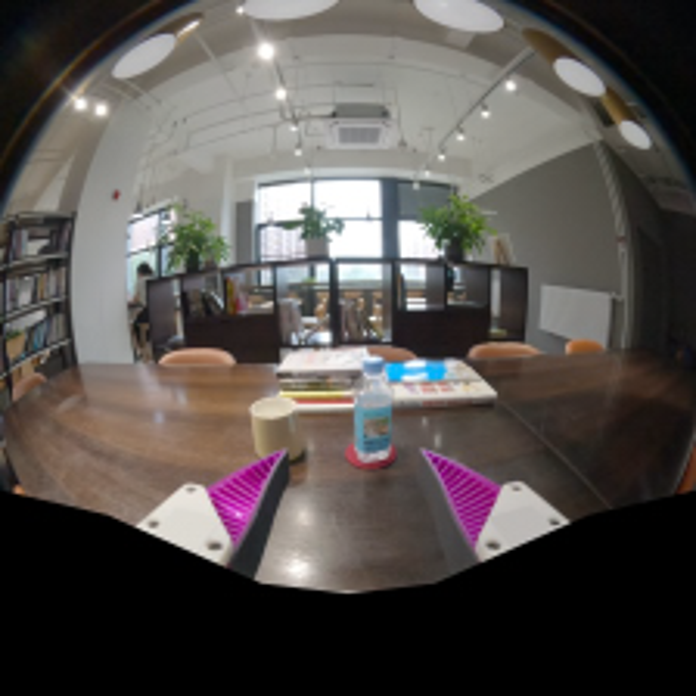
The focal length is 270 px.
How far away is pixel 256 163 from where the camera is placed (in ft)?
16.555

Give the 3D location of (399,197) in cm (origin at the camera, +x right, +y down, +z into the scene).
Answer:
(123.4, -367.4, 586.5)

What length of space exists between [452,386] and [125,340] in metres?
3.329

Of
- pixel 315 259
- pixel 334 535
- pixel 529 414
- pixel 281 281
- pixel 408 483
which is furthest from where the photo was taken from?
pixel 281 281

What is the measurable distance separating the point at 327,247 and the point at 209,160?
5404mm

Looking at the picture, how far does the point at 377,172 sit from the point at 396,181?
0.624m

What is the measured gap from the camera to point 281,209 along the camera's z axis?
5862 mm

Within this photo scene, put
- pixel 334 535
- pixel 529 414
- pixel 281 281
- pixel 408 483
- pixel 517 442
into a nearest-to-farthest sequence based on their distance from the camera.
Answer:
pixel 334 535, pixel 408 483, pixel 517 442, pixel 529 414, pixel 281 281

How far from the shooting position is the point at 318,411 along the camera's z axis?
59.9 centimetres

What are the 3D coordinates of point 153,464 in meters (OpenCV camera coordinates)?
(-0.358, 0.215, 0.363)

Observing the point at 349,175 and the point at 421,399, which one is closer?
the point at 421,399

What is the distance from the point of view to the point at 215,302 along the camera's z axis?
179.6 centimetres

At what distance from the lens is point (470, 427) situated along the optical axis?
1.663ft

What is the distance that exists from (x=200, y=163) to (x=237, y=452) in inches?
256.76

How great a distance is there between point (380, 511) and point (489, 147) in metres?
6.248

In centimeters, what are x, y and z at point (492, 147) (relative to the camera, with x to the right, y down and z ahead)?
(294.3, -409.3, 376.5)

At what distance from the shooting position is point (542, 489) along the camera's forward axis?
0.947ft

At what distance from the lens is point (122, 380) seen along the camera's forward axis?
76.4 cm

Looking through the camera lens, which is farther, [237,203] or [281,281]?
[237,203]

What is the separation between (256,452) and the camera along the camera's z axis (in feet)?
1.470

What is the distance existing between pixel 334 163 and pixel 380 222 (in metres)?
1.824

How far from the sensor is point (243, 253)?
5.958 m

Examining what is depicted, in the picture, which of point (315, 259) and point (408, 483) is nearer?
point (408, 483)
